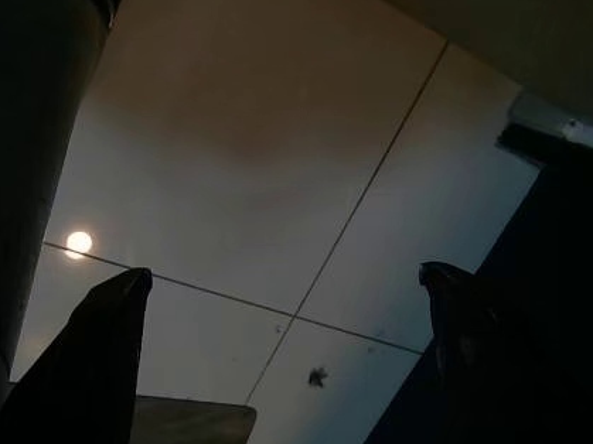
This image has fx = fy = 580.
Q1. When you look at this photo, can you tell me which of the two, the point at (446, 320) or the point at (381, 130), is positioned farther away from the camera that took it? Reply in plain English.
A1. The point at (381, 130) is deeper.

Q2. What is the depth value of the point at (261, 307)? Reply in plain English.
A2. Estimated at 802 mm.

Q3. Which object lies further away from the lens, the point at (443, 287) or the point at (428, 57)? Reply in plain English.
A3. The point at (428, 57) is further.

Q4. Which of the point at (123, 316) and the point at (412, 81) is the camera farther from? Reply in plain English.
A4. The point at (412, 81) lies farther out.

